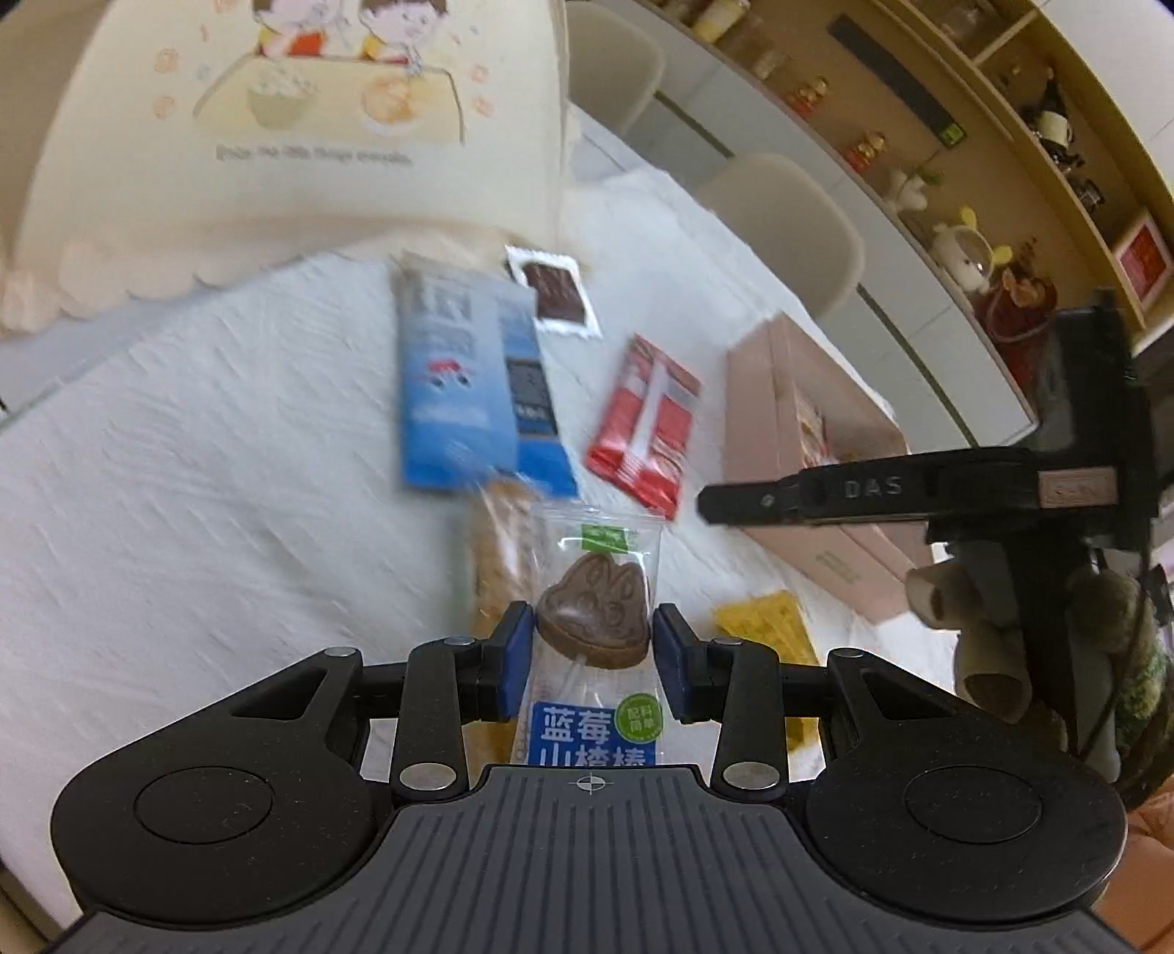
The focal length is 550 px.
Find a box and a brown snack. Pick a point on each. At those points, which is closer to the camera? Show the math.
Box: pixel (862, 564), depth ≈ 37.3 cm
Brown snack: pixel (593, 614), depth ≈ 13.4 cm
Depths: 13.4 < 37.3
Closer: brown snack
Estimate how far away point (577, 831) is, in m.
0.05
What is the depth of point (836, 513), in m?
0.17
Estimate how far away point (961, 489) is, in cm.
14.4
